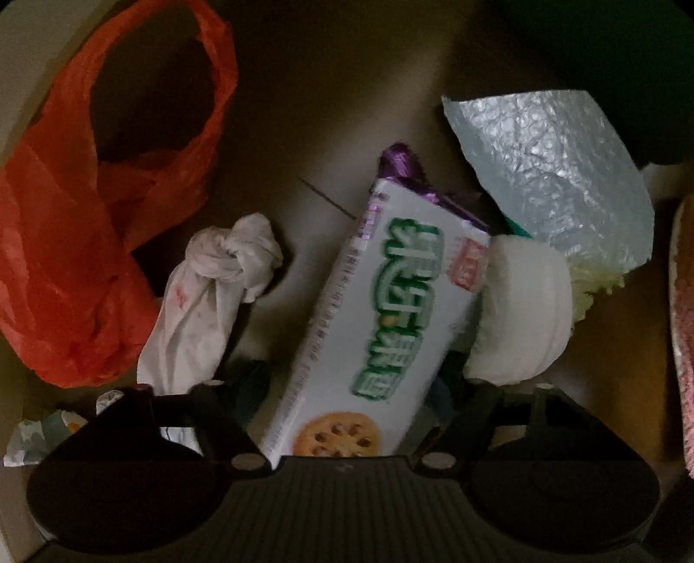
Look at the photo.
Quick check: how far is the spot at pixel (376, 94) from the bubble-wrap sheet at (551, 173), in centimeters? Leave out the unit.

11.6

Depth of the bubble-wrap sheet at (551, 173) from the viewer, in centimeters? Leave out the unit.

14.7

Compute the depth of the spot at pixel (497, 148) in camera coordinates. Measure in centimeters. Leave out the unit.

15.5

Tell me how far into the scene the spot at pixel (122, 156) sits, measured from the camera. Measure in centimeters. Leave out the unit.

17.0

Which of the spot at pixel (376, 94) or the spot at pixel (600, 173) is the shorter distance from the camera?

spot at pixel (600, 173)

